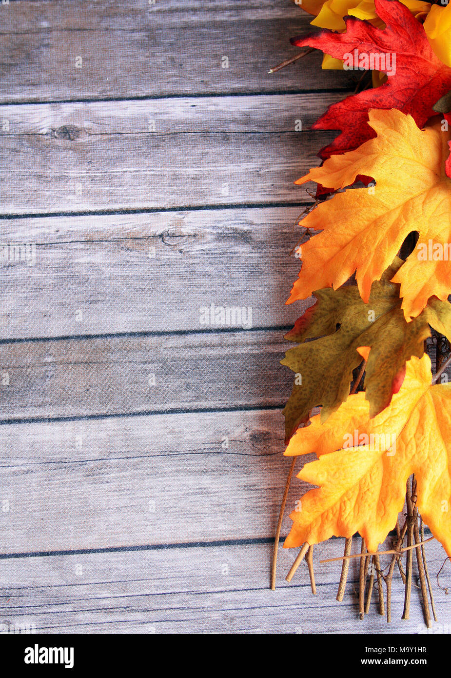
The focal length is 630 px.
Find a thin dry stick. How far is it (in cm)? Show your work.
Pixel: (409, 552)
Edges: (406, 617), (409, 478)
Apparent span = sqrt((409 - 406)**2 + (617 - 478)**2) = 139 px
Physical span ~ 8.3 cm
Depth = focal length * physical span / apparent span = 630 * 8.3 / 139 = 37.6 cm
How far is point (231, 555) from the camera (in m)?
0.399
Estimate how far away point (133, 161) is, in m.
0.404
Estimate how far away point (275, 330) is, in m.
0.402
